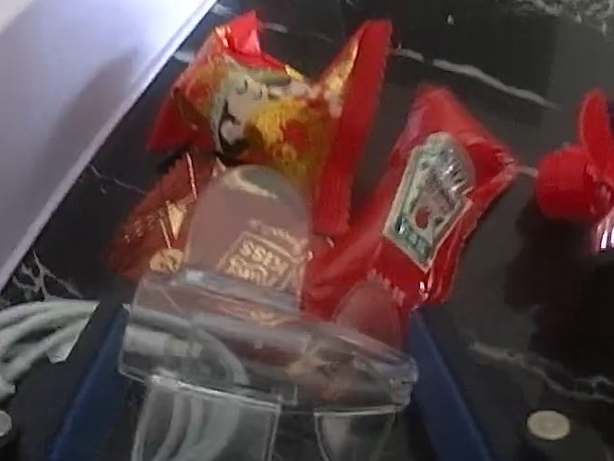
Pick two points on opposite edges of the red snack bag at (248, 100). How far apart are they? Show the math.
Real size ≈ 5.2 cm
Opposite edges: (176, 82), (368, 131)
Size in the image = √((368 - 176)² + (131 - 82)²) = 198 px
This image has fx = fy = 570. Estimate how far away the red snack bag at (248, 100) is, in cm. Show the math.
Depth = focal length × real size / size in the image = 570 × 5.2 / 198 = 15.0 cm
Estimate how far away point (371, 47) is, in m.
0.137
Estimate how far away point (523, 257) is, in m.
0.137
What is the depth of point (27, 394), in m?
0.081
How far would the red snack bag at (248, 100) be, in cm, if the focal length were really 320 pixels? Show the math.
Depth = focal length × real size / size in the image = 320 × 5.2 / 198 = 8.4 cm
